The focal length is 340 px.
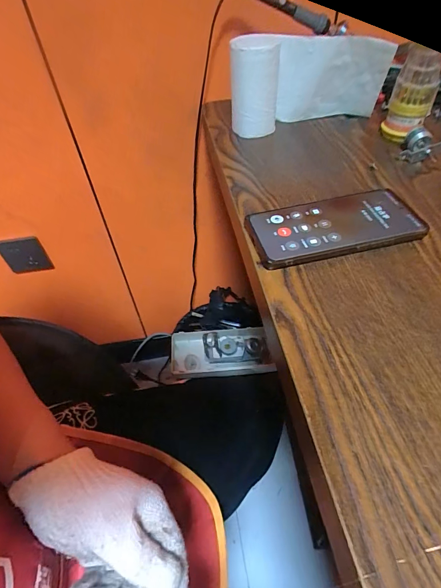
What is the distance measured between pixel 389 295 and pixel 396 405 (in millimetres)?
93

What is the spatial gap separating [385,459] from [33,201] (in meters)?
0.716

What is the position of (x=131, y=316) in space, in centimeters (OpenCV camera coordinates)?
(-26.1, 6.6, 98.6)

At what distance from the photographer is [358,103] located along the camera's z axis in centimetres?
43.1

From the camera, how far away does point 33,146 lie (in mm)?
573

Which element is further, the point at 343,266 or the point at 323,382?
the point at 343,266

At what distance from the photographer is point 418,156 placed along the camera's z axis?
37.4cm

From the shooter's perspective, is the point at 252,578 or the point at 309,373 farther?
the point at 252,578

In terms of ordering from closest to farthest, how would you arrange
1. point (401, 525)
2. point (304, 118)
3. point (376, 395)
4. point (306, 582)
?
1. point (401, 525)
2. point (376, 395)
3. point (304, 118)
4. point (306, 582)

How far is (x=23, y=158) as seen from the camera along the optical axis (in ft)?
1.960

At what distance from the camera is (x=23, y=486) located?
264mm

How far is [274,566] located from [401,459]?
71.6 cm

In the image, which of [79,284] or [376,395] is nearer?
[376,395]

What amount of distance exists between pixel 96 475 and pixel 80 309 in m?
0.660

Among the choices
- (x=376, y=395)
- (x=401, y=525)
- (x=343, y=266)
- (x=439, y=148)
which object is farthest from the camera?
(x=439, y=148)

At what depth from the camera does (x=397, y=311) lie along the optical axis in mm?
265

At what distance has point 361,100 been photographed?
426mm

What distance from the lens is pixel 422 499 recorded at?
7.37 inches

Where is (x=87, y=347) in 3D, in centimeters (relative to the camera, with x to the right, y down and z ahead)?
(-20.8, 8.4, 52.5)

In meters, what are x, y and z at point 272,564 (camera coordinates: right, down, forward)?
(0.113, 0.584, 0.726)

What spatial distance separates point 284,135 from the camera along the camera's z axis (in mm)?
450

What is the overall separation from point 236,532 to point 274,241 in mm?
736

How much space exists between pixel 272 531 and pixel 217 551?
416 millimetres
